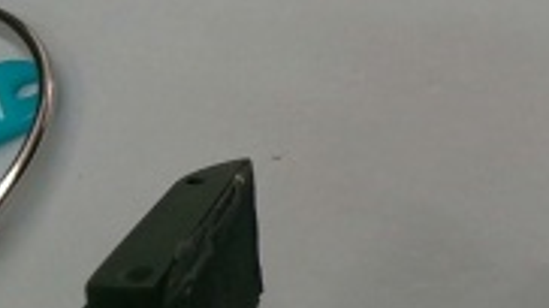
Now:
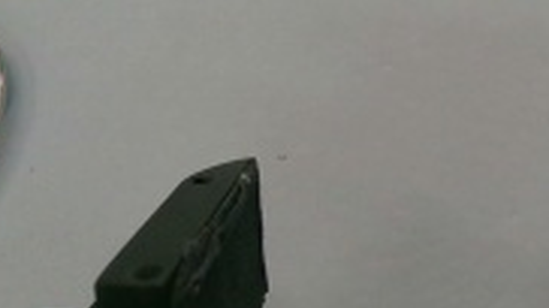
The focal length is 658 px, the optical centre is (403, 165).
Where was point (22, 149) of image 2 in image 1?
[71, 156]
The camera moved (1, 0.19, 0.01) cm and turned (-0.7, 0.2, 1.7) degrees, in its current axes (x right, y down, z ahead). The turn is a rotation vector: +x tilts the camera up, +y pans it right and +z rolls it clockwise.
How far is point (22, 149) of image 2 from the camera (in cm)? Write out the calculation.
In image 1: (71, 156)
Lens distortion: small
Without the rotation = (71, 156) rotated by (0.7, -0.2, -1.7) degrees = (68, 158)
Disparity in x = 68 - 22 = 46 px
Pixels from centre = 68 - 403 = -335 px
Depth = (focal length * move right - pixels from centre * move ahead) / disparity = (658 * 1 - (-335) * 0.01) / 46 = (658 - (-3.35)) / 46 = 661.35 / 46 = 14.4 cm
